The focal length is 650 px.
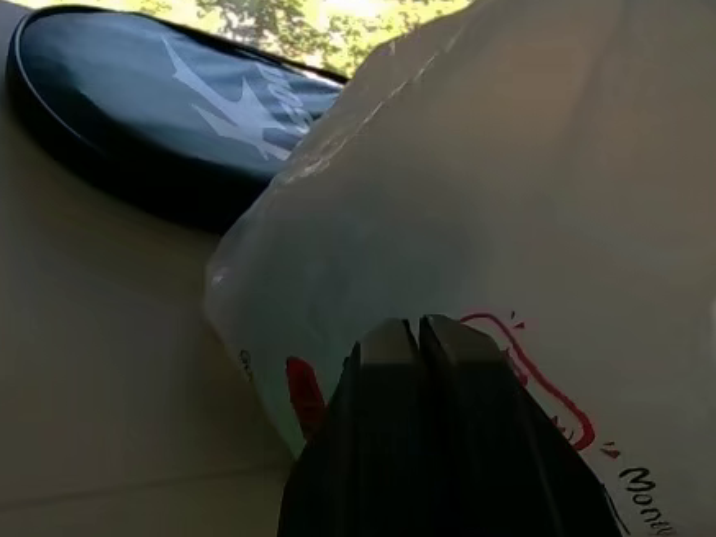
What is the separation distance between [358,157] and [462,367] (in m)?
0.131

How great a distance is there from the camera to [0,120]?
360 mm

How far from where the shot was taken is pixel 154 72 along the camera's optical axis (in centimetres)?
45.8

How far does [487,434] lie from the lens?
0.066 meters

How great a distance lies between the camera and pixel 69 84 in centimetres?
38.7

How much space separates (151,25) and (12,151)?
0.220 m

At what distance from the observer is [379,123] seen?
192 mm

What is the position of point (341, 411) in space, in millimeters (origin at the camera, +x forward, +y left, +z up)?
(71, 2, -16)

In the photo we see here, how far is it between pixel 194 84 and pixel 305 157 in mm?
280

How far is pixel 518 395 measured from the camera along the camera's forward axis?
0.238 feet

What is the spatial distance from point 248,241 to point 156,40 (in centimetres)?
33.9

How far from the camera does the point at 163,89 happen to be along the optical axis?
0.440 metres

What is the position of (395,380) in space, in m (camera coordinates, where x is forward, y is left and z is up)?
(0.075, -0.004, -0.013)

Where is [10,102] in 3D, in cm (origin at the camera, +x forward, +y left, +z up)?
(37.7, 20.1, 9.6)

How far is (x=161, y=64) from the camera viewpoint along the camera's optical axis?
1.550ft

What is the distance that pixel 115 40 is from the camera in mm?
471
